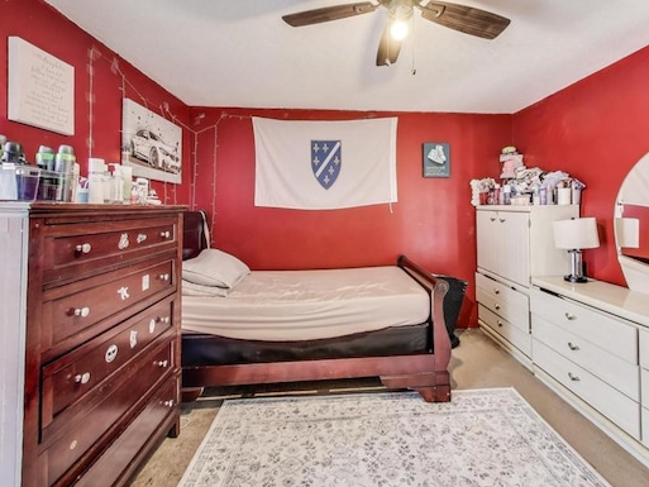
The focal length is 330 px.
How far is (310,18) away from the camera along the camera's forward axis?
4.89 ft

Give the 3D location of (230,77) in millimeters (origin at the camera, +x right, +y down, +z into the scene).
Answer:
(-714, -1303, 2646)

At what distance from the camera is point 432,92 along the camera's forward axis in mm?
2836

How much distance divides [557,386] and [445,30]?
7.99 feet

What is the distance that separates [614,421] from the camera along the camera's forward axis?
1695mm

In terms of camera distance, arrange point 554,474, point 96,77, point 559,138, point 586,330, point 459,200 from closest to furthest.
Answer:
point 554,474, point 586,330, point 96,77, point 559,138, point 459,200

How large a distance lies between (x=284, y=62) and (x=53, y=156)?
157cm

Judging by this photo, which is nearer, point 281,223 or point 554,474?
point 554,474

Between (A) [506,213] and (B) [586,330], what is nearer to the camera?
(B) [586,330]

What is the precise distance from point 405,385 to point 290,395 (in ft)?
2.63

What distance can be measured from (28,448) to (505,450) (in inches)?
78.2

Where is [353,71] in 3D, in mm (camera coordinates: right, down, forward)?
(232, -1292, 2433)

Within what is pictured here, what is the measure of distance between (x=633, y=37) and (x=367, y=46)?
1.63m

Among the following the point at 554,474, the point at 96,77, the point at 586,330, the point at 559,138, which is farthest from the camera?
the point at 559,138

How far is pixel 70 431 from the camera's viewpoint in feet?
4.07

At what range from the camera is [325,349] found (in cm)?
222

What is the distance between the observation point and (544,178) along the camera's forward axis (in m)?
2.69

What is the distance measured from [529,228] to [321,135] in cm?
209

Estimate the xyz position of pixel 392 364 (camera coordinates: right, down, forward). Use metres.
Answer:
(0.47, 0.81, 2.19)

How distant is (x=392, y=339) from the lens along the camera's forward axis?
220 cm

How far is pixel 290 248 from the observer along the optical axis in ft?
11.5

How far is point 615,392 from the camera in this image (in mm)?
1677

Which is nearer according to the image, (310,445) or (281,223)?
(310,445)
